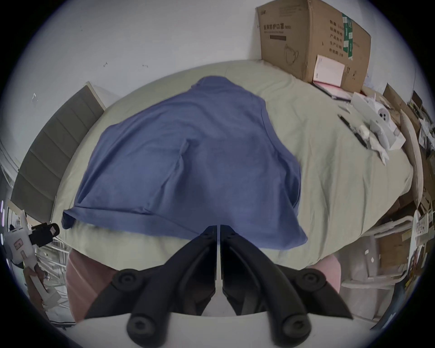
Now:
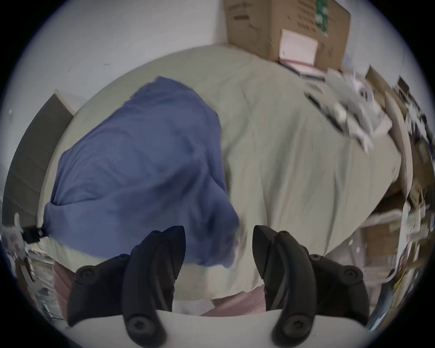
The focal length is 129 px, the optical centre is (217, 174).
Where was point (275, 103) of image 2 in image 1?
[318, 122]
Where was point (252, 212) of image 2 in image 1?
[315, 199]
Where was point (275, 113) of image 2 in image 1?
[320, 130]
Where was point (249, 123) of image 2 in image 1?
[304, 135]
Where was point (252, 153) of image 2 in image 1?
[310, 157]
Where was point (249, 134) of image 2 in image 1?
[306, 143]
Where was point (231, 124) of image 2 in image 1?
[292, 135]
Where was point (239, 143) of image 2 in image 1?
[300, 150]
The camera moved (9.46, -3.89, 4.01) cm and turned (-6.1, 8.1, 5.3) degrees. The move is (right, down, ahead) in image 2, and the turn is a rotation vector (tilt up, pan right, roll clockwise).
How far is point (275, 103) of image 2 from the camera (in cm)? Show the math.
In image 1: (318, 122)
Lens distortion: too large to triangulate
Estimated depth ≈ 23.3 cm
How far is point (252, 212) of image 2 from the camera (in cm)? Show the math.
In image 1: (315, 199)
Lens distortion: too large to triangulate
Estimated depth ≈ 15.1 cm
